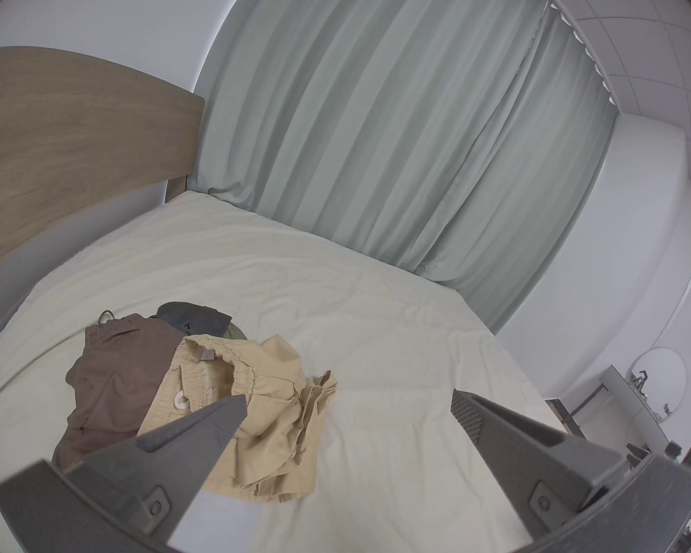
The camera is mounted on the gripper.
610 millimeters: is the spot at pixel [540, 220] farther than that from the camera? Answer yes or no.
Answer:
yes
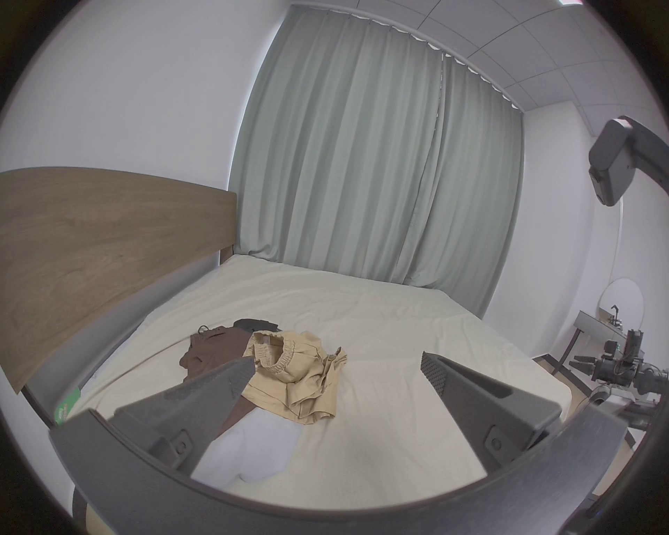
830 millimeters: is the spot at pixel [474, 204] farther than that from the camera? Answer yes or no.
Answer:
yes
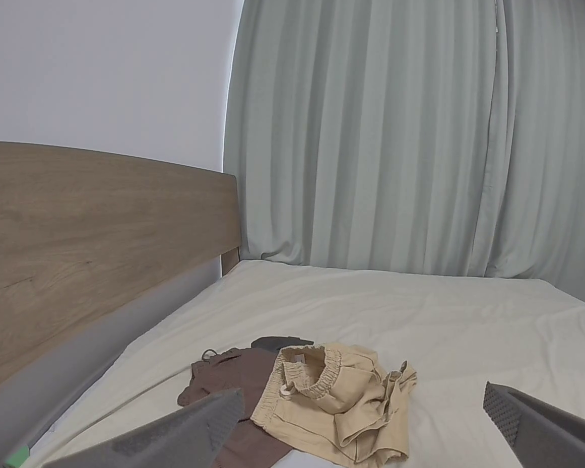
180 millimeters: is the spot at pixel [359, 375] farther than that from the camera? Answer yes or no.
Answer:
yes
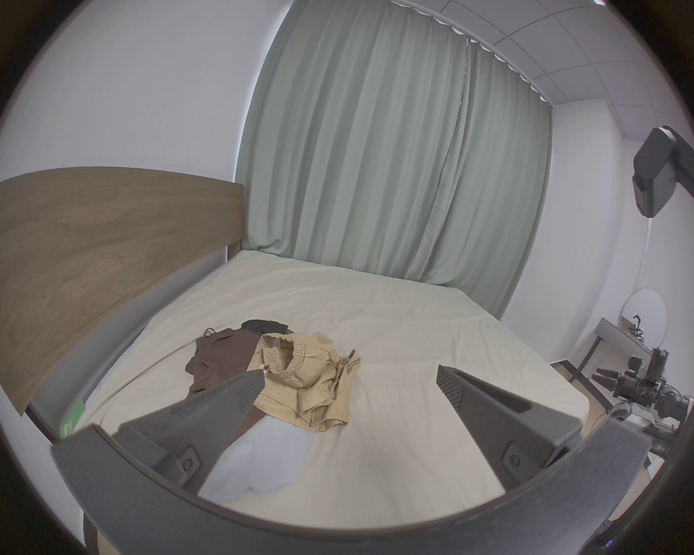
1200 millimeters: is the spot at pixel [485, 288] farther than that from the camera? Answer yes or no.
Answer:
yes
